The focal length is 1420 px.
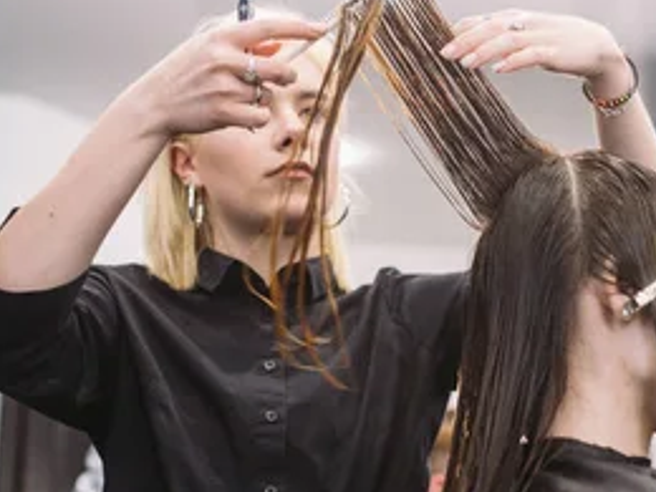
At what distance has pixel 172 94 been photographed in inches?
50.0

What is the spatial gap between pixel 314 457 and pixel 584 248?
0.34 metres

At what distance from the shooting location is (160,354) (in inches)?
57.3

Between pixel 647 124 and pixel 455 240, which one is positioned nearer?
pixel 647 124

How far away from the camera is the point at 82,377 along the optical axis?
1.40 m

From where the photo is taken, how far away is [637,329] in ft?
4.13

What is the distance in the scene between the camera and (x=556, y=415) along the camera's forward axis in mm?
1261

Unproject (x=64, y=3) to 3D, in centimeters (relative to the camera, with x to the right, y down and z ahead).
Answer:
(-90, -83, 504)

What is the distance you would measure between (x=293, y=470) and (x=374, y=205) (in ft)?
16.1

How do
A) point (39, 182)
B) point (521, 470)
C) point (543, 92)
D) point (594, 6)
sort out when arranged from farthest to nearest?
1. point (39, 182)
2. point (594, 6)
3. point (543, 92)
4. point (521, 470)

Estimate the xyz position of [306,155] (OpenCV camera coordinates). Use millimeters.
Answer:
(-22, -97, 1527)

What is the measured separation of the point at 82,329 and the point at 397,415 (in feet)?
1.05

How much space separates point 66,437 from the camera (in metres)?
5.57

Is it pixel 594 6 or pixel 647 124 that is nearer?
pixel 647 124

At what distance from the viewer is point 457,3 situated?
4862 millimetres

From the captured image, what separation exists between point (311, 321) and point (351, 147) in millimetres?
616

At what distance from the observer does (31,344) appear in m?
1.29

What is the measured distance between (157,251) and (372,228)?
16.4 ft

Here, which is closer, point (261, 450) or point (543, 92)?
point (261, 450)

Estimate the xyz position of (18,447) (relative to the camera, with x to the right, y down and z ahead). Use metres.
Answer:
(-1.15, 0.76, 5.47)

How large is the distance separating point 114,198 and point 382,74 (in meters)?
0.35

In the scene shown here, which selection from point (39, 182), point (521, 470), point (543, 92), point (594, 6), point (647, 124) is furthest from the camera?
point (39, 182)

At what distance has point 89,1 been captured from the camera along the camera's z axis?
16.4ft
